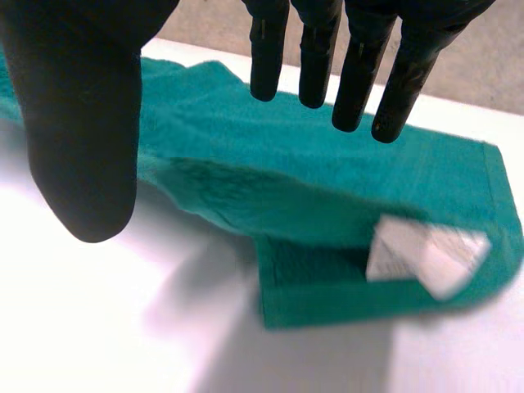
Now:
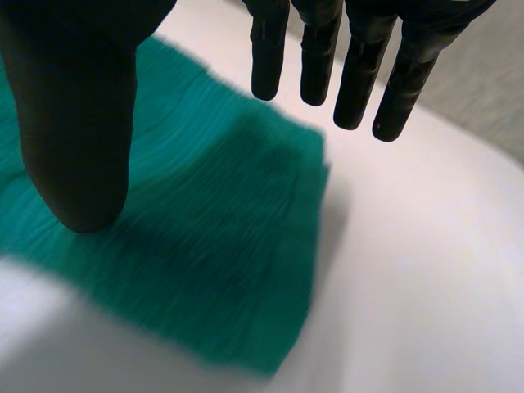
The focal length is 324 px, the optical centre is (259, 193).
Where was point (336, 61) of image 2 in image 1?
[441, 99]
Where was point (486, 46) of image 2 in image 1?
out of view
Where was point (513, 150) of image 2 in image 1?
out of view
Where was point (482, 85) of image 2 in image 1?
out of view
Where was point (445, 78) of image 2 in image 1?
out of view
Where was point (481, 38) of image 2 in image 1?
out of view
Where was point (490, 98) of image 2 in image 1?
out of view
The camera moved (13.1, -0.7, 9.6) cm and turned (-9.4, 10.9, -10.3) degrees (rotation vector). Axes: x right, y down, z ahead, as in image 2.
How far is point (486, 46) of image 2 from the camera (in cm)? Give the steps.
Same point in image 1: out of view, so can't triangulate
Estimated depth ≈ 45.2 cm
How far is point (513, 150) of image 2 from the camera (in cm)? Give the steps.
Same point in image 1: out of view, so can't triangulate
Estimated depth ≈ 50.5 cm
